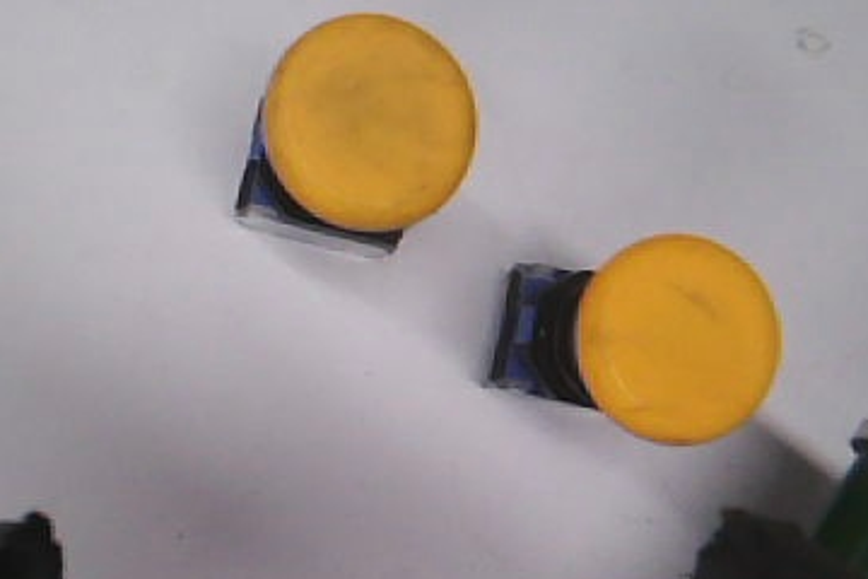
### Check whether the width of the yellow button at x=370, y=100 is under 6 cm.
yes

